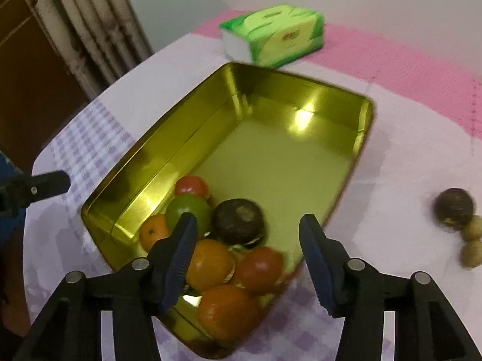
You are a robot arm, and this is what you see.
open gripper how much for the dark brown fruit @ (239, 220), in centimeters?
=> 4.1 centimeters
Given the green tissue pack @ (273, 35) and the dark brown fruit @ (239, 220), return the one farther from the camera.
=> the green tissue pack
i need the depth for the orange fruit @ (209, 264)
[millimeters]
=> 147 millimeters
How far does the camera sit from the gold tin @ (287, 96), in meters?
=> 0.256 meters
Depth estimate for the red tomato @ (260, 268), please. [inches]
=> 5.6 inches
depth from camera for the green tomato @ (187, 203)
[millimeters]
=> 164 millimeters
